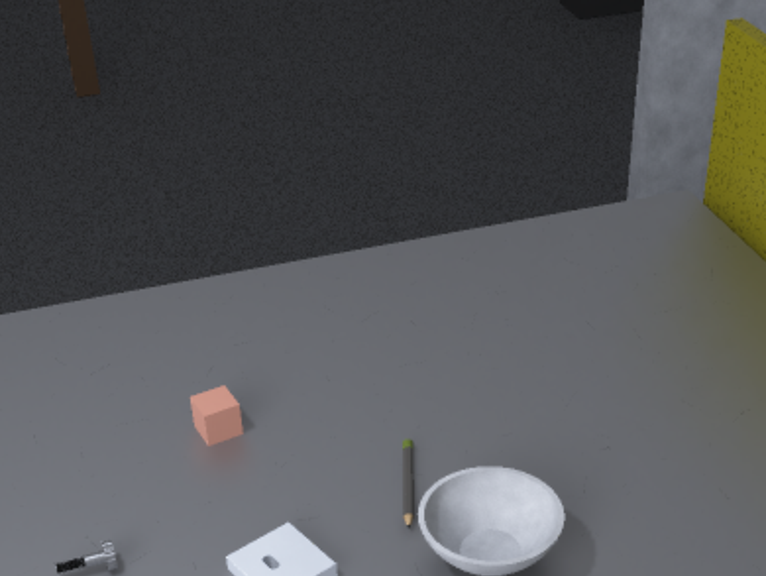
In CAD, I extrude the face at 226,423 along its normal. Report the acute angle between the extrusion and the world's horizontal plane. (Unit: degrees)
0

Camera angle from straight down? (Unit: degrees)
58

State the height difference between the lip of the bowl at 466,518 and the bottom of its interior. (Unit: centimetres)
3.9

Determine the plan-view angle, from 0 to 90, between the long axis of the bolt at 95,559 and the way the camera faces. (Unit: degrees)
72

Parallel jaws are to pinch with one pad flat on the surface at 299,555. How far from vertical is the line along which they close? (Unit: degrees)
0

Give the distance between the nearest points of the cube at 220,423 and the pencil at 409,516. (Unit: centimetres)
14.7

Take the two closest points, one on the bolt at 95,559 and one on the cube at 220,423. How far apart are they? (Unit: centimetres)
15.0

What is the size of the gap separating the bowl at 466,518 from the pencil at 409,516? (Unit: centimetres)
2.9

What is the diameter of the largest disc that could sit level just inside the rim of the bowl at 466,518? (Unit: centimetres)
10.6

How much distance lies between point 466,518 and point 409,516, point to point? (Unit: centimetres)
4.8

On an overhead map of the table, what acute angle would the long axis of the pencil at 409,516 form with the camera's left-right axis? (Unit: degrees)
89

